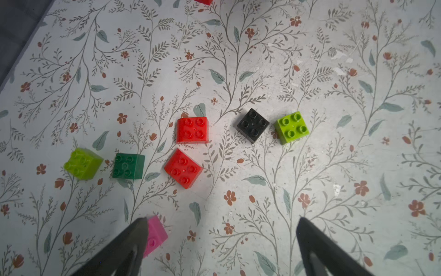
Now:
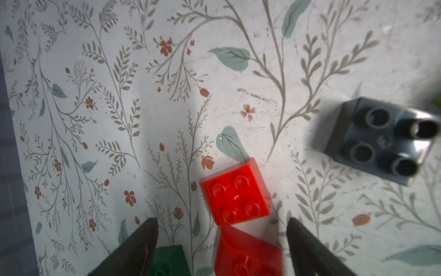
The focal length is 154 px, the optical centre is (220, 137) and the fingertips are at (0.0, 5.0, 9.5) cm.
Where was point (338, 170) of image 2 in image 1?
[239, 138]
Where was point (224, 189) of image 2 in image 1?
[190, 123]
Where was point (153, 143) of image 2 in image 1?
[157, 94]
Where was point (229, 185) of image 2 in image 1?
[193, 121]
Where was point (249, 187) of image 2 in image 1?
[202, 126]
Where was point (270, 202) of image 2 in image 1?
[207, 140]
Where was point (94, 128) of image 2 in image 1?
[119, 69]
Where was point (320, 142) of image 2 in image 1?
[236, 124]
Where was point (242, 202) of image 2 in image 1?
[196, 131]
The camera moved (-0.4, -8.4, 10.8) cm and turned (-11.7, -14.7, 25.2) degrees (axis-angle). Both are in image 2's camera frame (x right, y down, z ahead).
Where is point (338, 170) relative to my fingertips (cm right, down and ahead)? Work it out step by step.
Same point in image 1: (239, 138)
Lens distortion: small
Corrected for the turn = (239, 138) rotated by (11.7, 14.7, -25.2) degrees = (272, 88)
Shift in y = 88 − 170 = -82 px
Pixels from centre = 88 − 137 = -49 px
Depth = (focal length × move down − pixels from centre × move ahead) ÷ shift = (154 × (-8.4) − (-49) × 10.8) ÷ (-82) = (-1293.6 − (-529.2)) ÷ (-82) = -764.4 ÷ (-82) = 9.3 cm
Right of the camera = (x − centre x) × depth ÷ focal length = (338 − 220) × 9.3 ÷ 154 = 7.1 cm
Down from the camera = (y − centre y) × depth ÷ focal length = (170 − 137) × 9.3 ÷ 154 = 2.0 cm
Offset = (right, down, depth) − fingertips = (7.1, 2.0, 9.3) − (0.0, 5.0, 9.5) = (7.1, -3.0, -0.2) cm
Between the fingers? no
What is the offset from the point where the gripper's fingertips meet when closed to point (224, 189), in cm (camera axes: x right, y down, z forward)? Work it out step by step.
Same point in image 1: (190, 123)
Lens distortion: small
Corrected for the turn = (190, 123) rotated by (11.7, 14.7, -25.2) degrees = (218, 98)
Shift in y = 98 − 189 = -91 px
Pixels from centre = 98 − 137 = -39 px
Depth = (focal length × move down − pixels from centre × move ahead) ÷ shift = (154 × (-8.4) − (-39) × 10.8) ÷ (-91) = (-1293.6 − (-421.2)) ÷ (-91) = -872.4 ÷ (-91) = 9.6 cm
Right of the camera ≈ 0.2 cm
Down from the camera ≈ 3.0 cm
Offset = (right, down, depth) − fingertips = (0.2, 3.0, 9.6) − (0.0, 5.0, 9.5) = (0.2, -2.0, 0.1) cm
Between the fingers? no
